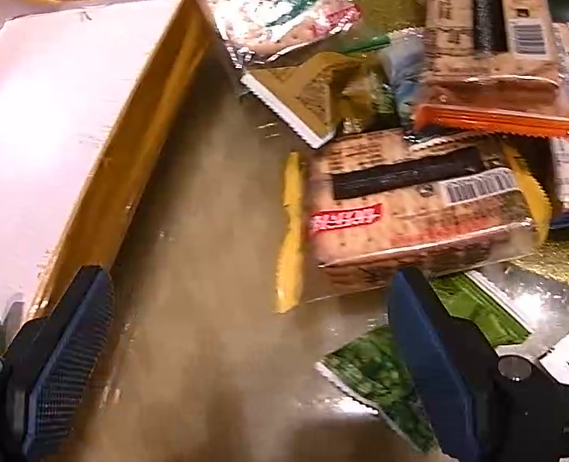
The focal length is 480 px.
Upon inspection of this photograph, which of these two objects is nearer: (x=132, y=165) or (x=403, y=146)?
(x=403, y=146)

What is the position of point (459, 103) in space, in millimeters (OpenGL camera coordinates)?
(66, 45, -165)

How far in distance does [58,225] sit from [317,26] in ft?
0.544

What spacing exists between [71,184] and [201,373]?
0.120 m

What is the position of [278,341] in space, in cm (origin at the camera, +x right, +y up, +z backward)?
(-0.2, -5.1, -21.6)

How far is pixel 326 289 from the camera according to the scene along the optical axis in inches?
6.48

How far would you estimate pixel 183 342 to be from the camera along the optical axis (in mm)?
225

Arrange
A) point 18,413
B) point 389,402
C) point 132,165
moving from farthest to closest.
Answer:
point 132,165, point 389,402, point 18,413

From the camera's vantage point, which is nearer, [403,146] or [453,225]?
[453,225]

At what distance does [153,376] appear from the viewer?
0.220 meters

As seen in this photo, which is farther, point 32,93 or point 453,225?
point 32,93

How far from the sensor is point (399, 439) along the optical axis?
0.608 ft

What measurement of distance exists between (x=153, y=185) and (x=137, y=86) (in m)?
0.079

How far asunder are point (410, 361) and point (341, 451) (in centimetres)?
10.9

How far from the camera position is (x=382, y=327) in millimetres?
157

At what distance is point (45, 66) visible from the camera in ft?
0.948

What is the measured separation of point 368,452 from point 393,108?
15.0cm

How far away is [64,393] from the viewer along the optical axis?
83mm

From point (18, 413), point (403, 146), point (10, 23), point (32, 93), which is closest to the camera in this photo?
point (18, 413)

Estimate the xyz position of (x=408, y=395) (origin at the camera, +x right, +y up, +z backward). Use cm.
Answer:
(4.0, -5.5, -14.6)

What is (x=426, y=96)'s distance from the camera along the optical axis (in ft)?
0.550

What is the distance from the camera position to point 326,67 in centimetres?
19.1

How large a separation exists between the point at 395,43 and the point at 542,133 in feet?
0.317
